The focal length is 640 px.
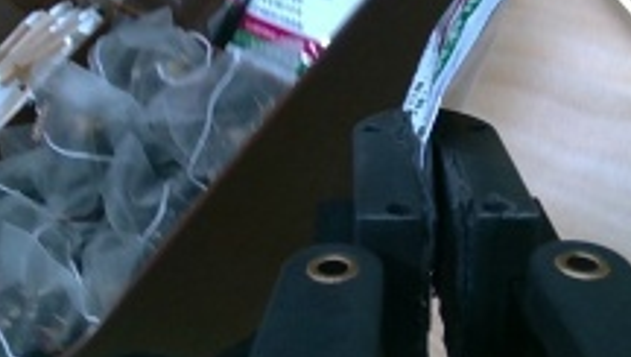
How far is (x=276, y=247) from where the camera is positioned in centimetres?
20.8

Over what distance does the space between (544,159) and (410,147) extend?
12.9cm

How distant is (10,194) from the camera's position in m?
0.24

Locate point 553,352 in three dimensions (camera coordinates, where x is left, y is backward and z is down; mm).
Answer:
(-24, -64, 18)

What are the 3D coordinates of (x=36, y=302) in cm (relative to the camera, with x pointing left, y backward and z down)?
(8.3, -20.2, 3.7)

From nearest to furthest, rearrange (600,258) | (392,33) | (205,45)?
(600,258) → (392,33) → (205,45)

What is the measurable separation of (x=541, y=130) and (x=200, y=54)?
4.88 inches

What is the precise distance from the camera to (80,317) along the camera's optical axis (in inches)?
7.64

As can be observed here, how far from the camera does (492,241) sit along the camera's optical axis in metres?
0.07

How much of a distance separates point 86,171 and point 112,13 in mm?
86

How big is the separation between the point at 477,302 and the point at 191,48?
0.18 m

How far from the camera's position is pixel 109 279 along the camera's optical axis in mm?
194

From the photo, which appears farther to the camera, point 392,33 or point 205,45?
point 205,45

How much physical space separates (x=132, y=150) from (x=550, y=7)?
0.16 metres

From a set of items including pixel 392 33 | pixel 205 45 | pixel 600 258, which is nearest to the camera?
pixel 600 258

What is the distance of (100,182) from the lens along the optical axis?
0.22 m

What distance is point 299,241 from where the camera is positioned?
21.5cm

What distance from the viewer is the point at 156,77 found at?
230 mm

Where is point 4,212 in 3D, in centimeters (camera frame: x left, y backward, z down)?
(10.8, -23.2, 1.1)

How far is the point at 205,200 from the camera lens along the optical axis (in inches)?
7.05

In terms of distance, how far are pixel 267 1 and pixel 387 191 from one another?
0.17 meters

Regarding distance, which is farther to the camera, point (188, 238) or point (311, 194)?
point (311, 194)

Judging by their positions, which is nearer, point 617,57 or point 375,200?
point 375,200
